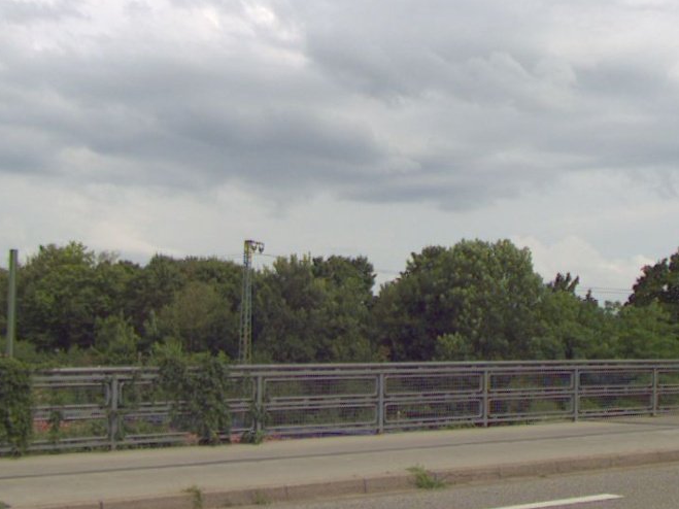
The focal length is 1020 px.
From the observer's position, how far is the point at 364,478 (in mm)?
10805

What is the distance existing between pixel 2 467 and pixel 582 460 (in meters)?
7.00

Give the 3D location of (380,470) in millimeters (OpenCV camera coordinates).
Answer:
(446, 2270, 11036)

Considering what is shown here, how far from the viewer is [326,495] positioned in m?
10.3

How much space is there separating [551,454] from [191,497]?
5.10 metres

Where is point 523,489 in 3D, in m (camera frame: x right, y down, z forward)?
(1.93, 2.39, 10.73)

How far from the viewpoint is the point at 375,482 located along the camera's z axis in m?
10.9

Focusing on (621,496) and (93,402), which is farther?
(93,402)

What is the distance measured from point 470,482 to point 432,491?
35.8 inches

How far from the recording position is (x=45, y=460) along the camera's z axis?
11611mm

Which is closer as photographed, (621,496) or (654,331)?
(621,496)

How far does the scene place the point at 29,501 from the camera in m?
8.82

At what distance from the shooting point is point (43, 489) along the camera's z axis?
9.42 meters

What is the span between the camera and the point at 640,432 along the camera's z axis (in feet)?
51.1

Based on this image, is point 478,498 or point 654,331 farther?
point 654,331

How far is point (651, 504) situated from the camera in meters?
9.61

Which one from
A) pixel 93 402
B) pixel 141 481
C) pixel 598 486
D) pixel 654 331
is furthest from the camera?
pixel 654 331

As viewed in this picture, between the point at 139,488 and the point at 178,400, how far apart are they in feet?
12.9

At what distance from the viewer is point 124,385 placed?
1301cm

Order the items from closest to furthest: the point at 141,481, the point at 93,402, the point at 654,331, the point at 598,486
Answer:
the point at 141,481 → the point at 598,486 → the point at 93,402 → the point at 654,331

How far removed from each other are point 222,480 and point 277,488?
22.3 inches

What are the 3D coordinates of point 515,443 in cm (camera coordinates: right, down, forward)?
(238, 247, 1386)

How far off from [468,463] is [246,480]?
2.94 meters
